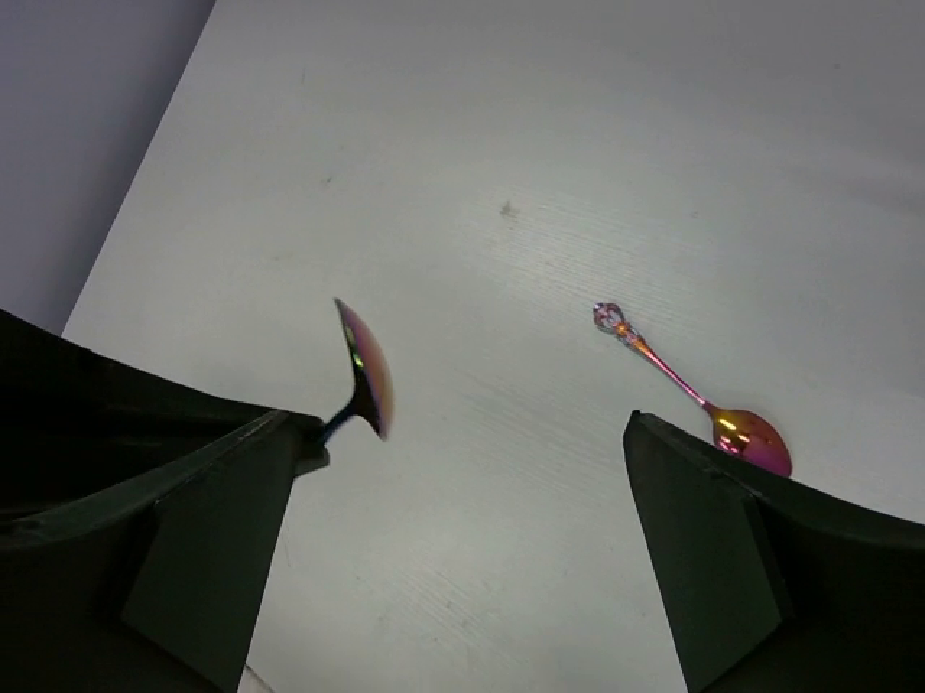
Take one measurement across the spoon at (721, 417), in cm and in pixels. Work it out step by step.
Actual size ≈ 15.7 cm
Endpoints: (594, 319), (792, 472)
Size in pixels = √((792 - 594)² + (472 - 319)²) = 250 px
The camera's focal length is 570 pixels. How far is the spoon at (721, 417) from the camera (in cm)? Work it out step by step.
Depth = focal length · actual size / size in pixels = 570 · 15.7 / 250 = 35.8 cm
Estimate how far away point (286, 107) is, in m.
0.589
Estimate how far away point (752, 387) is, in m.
0.362
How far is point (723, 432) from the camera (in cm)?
35.3
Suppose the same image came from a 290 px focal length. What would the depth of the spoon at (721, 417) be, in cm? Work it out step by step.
Depth = focal length · actual size / size in pixels = 290 · 15.7 / 250 = 18.2 cm
